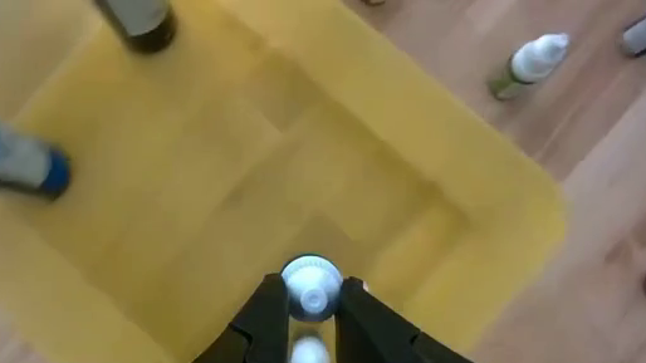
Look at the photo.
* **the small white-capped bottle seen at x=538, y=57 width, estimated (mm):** 18
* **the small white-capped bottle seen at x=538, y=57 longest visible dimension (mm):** 45
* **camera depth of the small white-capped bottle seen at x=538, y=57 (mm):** 189
